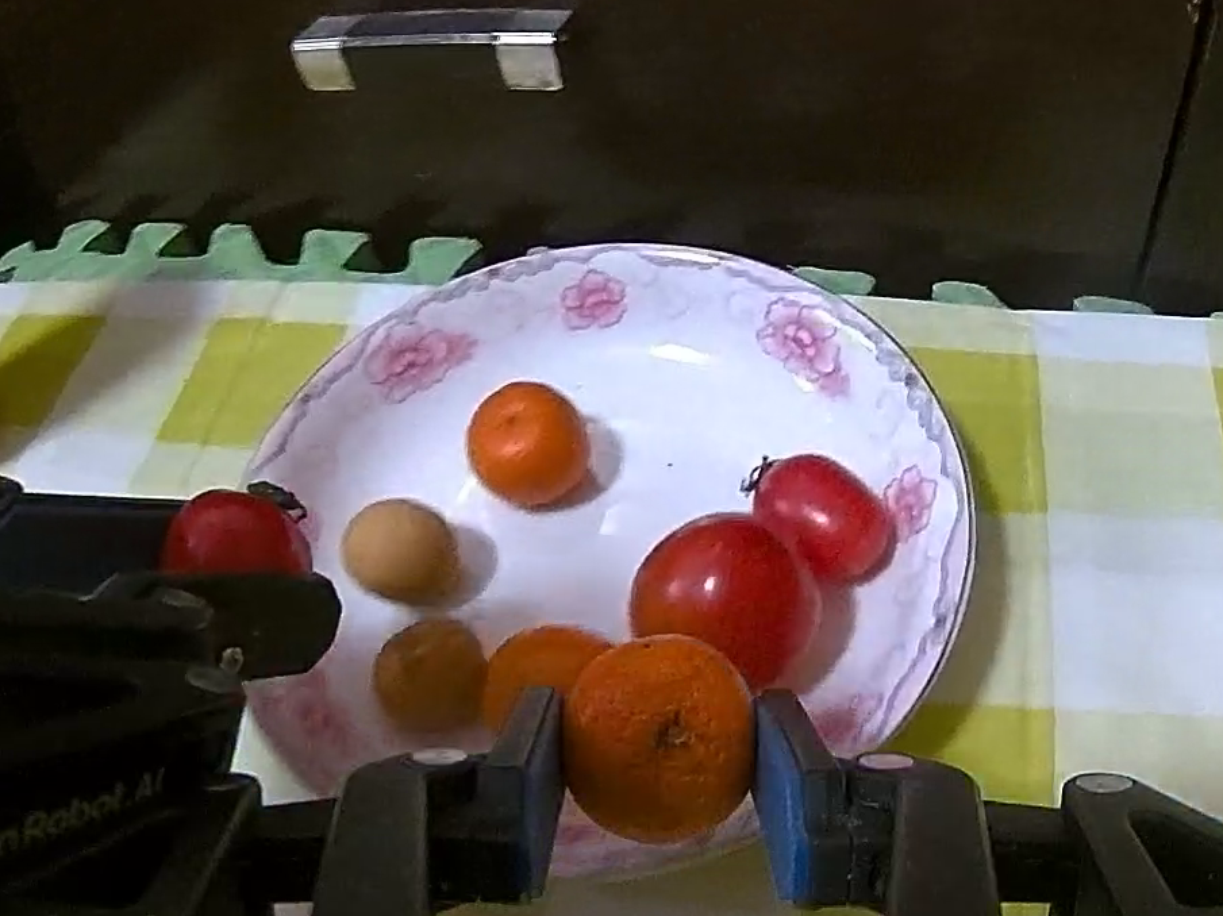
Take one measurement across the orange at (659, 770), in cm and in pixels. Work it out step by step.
Real span ≈ 3.1 cm
Edge pixels: (659, 635), (659, 845)
Span in the image = 845 - 635 = 210 px
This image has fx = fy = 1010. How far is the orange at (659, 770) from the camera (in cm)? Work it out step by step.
Distance = focal length × real span / span in the image = 1010 × 3.1 / 210 = 14.9 cm
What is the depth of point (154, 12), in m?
0.305
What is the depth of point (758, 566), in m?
0.206
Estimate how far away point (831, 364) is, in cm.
26.6
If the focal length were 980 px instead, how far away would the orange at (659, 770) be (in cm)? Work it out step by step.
Distance = focal length × real span / span in the image = 980 × 3.1 / 210 = 14.5 cm
